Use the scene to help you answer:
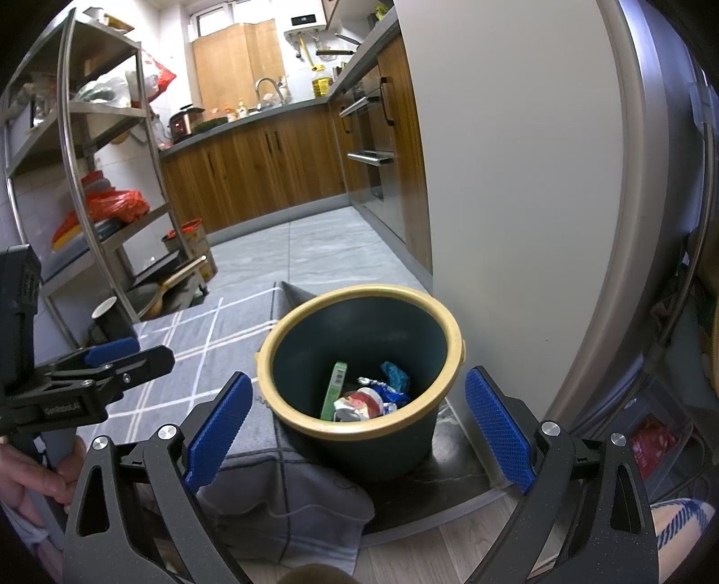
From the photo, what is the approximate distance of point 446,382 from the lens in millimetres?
259

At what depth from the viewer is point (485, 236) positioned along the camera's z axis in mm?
267

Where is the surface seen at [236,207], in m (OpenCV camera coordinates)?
(-0.829, -0.604, 1.658)

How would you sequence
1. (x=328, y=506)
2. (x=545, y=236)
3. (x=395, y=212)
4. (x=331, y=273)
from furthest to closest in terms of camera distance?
(x=331, y=273) > (x=395, y=212) > (x=328, y=506) > (x=545, y=236)

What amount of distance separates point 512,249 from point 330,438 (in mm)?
248

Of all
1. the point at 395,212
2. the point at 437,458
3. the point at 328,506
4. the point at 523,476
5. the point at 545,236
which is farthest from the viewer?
the point at 395,212

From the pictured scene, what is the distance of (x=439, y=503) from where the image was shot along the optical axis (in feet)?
1.13

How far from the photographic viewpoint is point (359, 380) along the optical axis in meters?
0.46

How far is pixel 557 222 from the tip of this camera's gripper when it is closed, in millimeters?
176

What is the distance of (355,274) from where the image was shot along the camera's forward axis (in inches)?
40.41

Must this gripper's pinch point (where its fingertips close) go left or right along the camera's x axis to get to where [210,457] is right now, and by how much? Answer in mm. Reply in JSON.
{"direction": "left", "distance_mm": 50}

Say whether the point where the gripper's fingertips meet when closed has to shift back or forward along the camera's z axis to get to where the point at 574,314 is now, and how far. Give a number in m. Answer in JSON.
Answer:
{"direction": "forward", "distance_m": 0.037}

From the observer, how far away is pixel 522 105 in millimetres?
144

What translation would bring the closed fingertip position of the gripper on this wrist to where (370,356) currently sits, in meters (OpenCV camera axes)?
(0.017, 0.067, 0.352)

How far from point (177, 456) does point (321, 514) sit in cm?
33.3

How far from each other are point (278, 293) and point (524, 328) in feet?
1.46

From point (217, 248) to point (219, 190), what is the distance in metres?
0.40

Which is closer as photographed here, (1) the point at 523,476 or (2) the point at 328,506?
(1) the point at 523,476

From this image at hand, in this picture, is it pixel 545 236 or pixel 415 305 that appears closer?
pixel 545 236

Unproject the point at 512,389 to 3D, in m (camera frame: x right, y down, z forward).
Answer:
(0.181, 0.108, 0.278)

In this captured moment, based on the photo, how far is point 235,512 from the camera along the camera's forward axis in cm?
25.5

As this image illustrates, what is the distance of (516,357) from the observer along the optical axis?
0.26 metres

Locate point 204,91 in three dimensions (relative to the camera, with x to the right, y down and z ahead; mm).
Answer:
(-1293, -1715, 1541)

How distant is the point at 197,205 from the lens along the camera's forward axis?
5.159 feet

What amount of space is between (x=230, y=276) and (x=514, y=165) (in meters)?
1.30

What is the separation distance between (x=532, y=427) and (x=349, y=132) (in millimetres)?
1401
